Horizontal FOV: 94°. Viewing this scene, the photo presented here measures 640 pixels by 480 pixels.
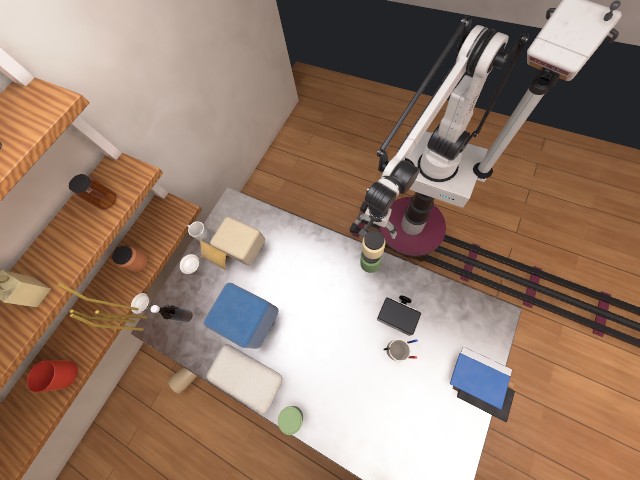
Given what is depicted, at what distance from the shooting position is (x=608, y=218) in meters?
2.29

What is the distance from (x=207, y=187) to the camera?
2.34 meters

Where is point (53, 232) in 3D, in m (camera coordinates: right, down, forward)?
(-1.233, -0.035, 1.373)

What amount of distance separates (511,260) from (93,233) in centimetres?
262.0

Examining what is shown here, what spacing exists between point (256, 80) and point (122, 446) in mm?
2897

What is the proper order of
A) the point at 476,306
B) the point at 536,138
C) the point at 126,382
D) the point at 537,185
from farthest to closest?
the point at 536,138
the point at 537,185
the point at 126,382
the point at 476,306

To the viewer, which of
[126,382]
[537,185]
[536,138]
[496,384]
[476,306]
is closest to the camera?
[496,384]

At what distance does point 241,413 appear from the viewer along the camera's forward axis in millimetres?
2094

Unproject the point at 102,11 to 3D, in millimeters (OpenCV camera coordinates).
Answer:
(-944, -992, 1288)

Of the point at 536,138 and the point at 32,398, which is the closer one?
the point at 32,398

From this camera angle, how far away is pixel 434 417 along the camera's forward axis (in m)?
1.26

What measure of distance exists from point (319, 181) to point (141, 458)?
2485 mm

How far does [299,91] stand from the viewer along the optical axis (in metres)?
3.14

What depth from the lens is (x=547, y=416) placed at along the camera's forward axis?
1886 millimetres

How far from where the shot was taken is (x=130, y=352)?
226.8cm

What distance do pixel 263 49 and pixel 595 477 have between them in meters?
3.59

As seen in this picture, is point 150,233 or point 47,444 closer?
point 150,233

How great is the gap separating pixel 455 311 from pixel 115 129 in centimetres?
192.8

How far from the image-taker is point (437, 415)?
126.4 cm

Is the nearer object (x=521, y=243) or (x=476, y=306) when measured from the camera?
(x=476, y=306)

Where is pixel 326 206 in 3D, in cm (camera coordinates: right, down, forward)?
(5.7, -29.5, 261.1)

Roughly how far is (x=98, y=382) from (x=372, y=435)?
1975 millimetres

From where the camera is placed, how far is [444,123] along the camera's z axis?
1.14m
